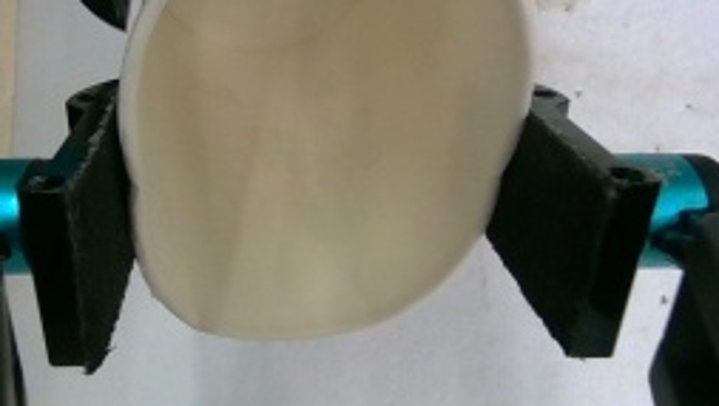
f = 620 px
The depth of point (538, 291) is 0.09 meters.
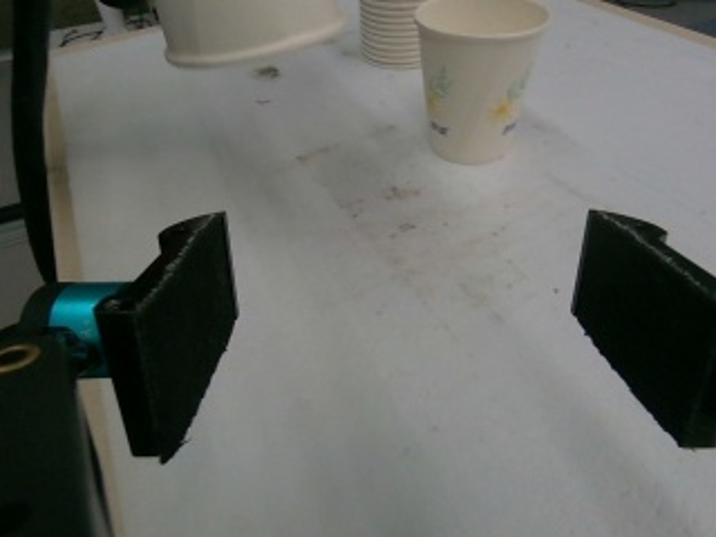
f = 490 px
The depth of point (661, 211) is 0.26 meters.
